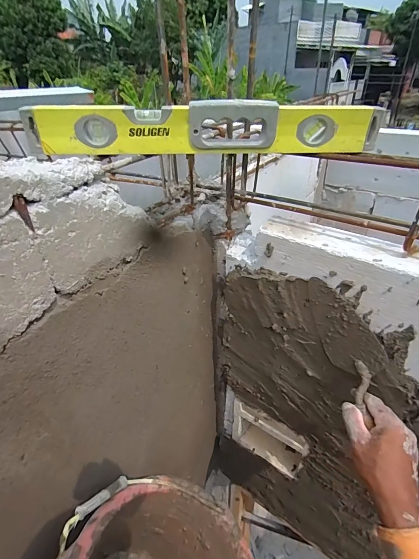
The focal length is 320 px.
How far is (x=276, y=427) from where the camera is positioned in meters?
0.717

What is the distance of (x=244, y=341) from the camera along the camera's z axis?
63.7 cm

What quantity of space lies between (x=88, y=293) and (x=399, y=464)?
432 millimetres

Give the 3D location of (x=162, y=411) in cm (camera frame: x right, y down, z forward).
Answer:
(-9.3, 25.9, 62.7)

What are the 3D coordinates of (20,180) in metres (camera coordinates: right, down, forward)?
(-0.169, -0.088, 0.286)

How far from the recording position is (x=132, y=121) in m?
0.394

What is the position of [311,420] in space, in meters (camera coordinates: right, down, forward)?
(0.201, 0.278, 0.633)

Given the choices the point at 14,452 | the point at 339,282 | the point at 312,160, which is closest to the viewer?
the point at 14,452

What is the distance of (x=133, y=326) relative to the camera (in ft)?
1.548

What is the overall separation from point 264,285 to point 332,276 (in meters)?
0.112

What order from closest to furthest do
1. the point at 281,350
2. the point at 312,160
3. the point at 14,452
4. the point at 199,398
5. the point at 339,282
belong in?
the point at 14,452, the point at 339,282, the point at 281,350, the point at 199,398, the point at 312,160

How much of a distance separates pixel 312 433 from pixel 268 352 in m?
0.207

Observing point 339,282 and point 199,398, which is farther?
point 199,398

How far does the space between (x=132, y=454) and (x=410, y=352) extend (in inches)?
19.22

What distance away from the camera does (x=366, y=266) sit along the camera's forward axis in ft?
1.409

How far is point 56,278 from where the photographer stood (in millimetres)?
341

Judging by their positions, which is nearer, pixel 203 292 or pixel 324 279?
pixel 324 279

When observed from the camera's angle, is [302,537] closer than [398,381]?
No

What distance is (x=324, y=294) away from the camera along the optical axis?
1.568ft

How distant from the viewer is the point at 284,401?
0.647 meters

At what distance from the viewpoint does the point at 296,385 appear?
0.610 m

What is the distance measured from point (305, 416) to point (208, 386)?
0.247 m

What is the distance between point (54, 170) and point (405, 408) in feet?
1.879
